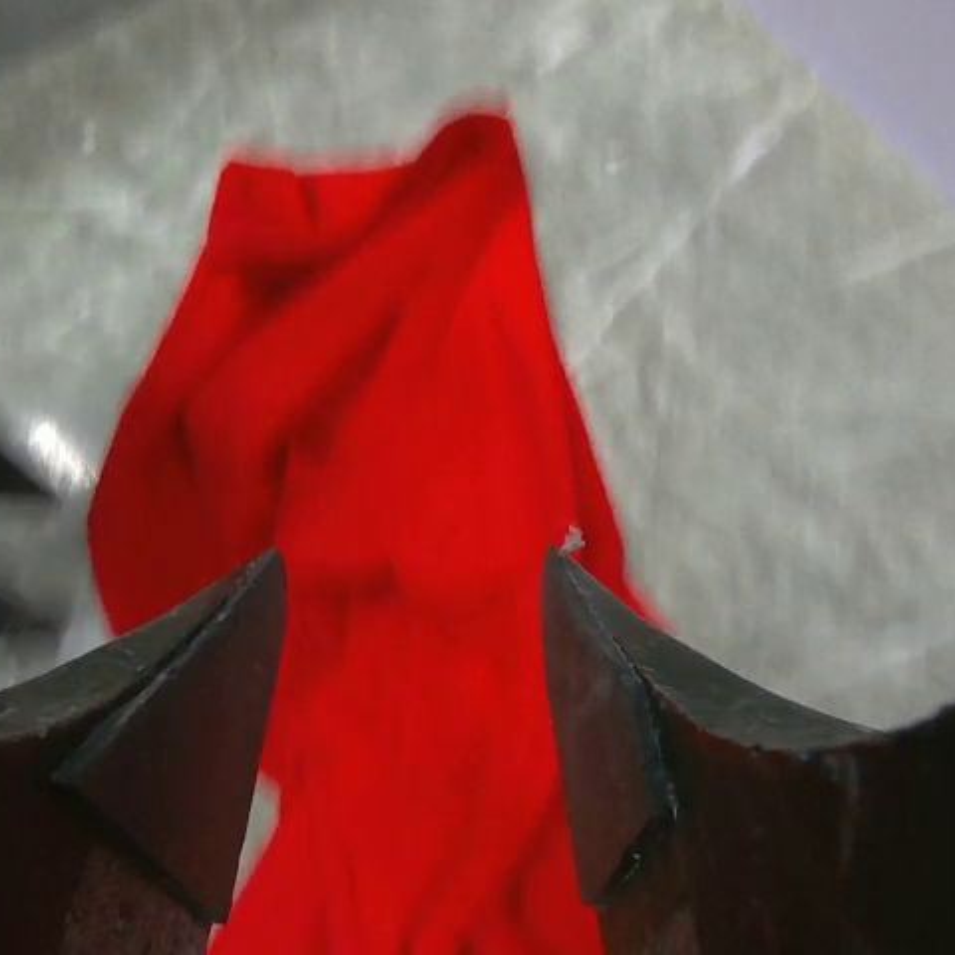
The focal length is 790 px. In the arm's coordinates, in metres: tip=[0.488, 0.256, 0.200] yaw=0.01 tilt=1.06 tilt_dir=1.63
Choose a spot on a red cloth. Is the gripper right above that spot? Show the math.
Red cloth: at (353, 402)
Where the gripper would land: (460, 593)
Gap right in the image ≈ -0.046 m
Gap up in the image ≈ 0.079 m
Image right, in the arm's axes = (cos(yaw), sin(yaw)) = (cos(0.01), sin(0.01)) = (1.000, 0.010)
Image up, in the arm's axes = (-sin(yaw), cos(yaw)) = (-0.010, 1.000)
Move = gap right · image right + gap up · image up = -0.046 · (1.000, 0.010) + 0.079 · (-0.010, 1.000) = (-0.047, 0.079) m
Target = tip + move = (0.488, 0.256) + (-0.047, 0.079) = (0.441, 0.335) m
Distance to move = √((-0.047)² + 0.079²) = 0.092 m
Lined up (within 0.02 m)? 0.092 ≥ 0.02, so no
